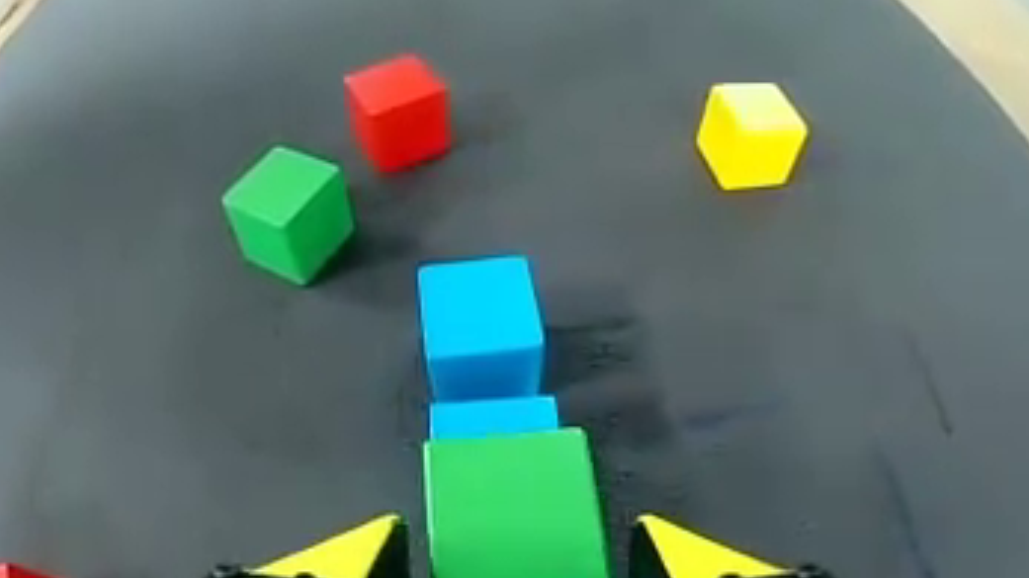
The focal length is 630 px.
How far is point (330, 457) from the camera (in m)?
0.17
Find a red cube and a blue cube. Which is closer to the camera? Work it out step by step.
Red cube: pixel (398, 99), depth ≈ 21.5 cm
Blue cube: pixel (478, 306), depth ≈ 16.3 cm
Compare the depths: 16.3 < 21.5
Answer: blue cube
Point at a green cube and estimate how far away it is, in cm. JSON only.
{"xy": [289, 208], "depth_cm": 18.1}
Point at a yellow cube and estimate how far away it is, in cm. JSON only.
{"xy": [748, 140], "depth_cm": 22.0}
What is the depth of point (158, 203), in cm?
22.1
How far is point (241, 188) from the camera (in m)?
0.19
